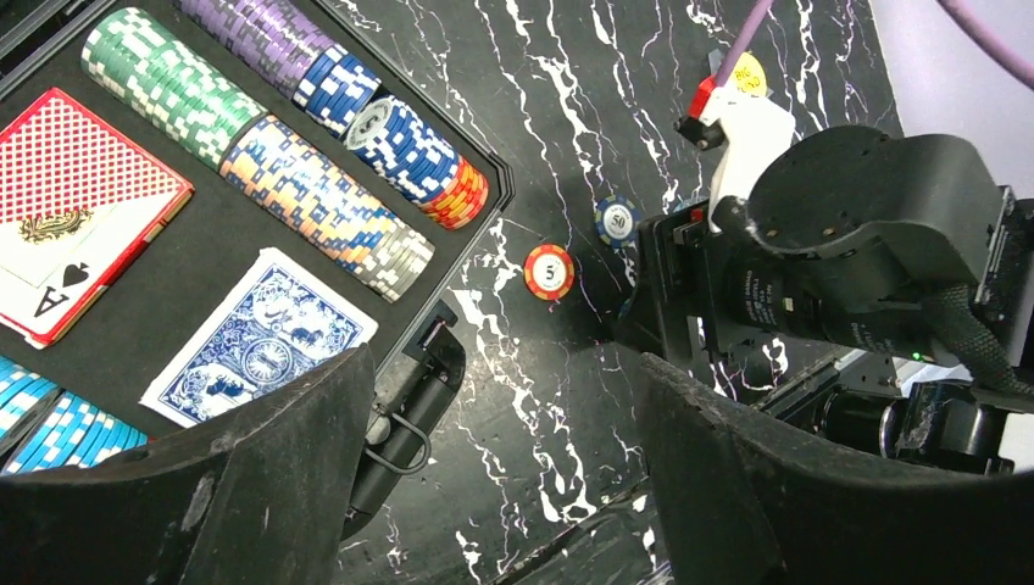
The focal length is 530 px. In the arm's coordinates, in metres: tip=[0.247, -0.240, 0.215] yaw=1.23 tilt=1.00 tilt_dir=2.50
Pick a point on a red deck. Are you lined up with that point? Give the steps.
Red deck: at (74, 207)
Spot straight below the gripper: (387, 343)
Offset right in the picture ~ -0.136 m
Offset up in the picture ~ 0.060 m
Picture right, in the arm's axes = (cos(yaw), sin(yaw)) = (cos(1.23), sin(1.23)) = (0.334, 0.942)
Picture up, in the arm's axes = (-sin(yaw), cos(yaw)) = (-0.942, 0.334)
Move = offset right * picture right + offset up * picture up = -0.136 * (0.334, 0.942) + 0.060 * (-0.942, 0.334) = (-0.102, -0.108) m
New position = tip + move = (0.247, -0.240) + (-0.102, -0.108) = (0.145, -0.348) m
Length of the move = sqrt((-0.102)**2 + (-0.108)**2) = 0.149 m
Lined up (within 0.02 m)? 0.149 >= 0.02, so no
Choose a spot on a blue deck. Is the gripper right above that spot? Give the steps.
Blue deck: at (263, 354)
Spot straight below the gripper: (387, 343)
Offset right in the picture ~ -0.060 m
Offset up in the picture ~ -0.003 m
Picture right, in the arm's axes = (cos(yaw), sin(yaw)) = (cos(1.23), sin(1.23)) = (0.334, 0.942)
Picture up, in the arm's axes = (-sin(yaw), cos(yaw)) = (-0.942, 0.334)
Move = offset right * picture right + offset up * picture up = -0.060 * (0.334, 0.942) + (-0.003) * (-0.942, 0.334) = (-0.017, -0.058) m
New position = tip + move = (0.247, -0.240) + (-0.017, -0.058) = (0.230, -0.298) m
Length of the move = sqrt((-0.017)**2 + (-0.058)**2) = 0.060 m
Lined up (within 0.02 m)? 0.060 >= 0.02, so no
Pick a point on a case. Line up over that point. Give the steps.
Case: at (409, 408)
Spot straight below the gripper: (387, 343)
Offset right in the picture ~ 0.021 m
Offset up in the picture ~ -0.040 m
Picture right, in the arm's axes = (cos(yaw), sin(yaw)) = (cos(1.23), sin(1.23)) = (0.334, 0.942)
Picture up, in the arm's axes = (-sin(yaw), cos(yaw)) = (-0.942, 0.334)
Move = offset right * picture right + offset up * picture up = 0.021 * (0.334, 0.942) + (-0.040) * (-0.942, 0.334) = (0.045, 0.006) m
New position = tip + move = (0.247, -0.240) + (0.045, 0.006) = (0.292, -0.234) m
Length of the move = sqrt(0.045**2 + 0.006**2) = 0.045 m
Lined up already (within 0.02 m)? 0.045 >= 0.02, so no
